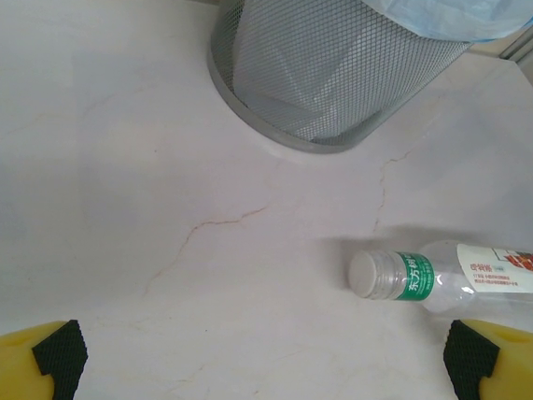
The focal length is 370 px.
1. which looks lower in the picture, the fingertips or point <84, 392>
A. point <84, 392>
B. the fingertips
A
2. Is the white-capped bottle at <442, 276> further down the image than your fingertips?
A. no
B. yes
A
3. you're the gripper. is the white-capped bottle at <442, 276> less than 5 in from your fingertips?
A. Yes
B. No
B
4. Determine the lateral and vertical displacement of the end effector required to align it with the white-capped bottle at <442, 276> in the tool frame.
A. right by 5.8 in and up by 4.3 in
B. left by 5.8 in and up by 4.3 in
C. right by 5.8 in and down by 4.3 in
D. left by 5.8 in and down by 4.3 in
C
